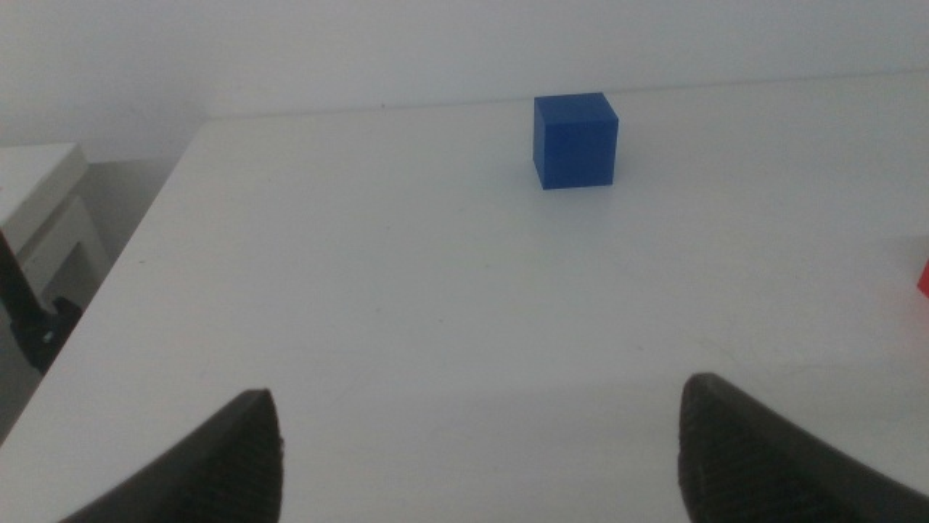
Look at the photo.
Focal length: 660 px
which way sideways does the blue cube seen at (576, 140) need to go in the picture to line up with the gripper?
left
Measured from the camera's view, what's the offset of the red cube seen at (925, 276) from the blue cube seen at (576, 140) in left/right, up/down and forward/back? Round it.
0.17 m to the right, then 0.09 m down, then 0.09 m back
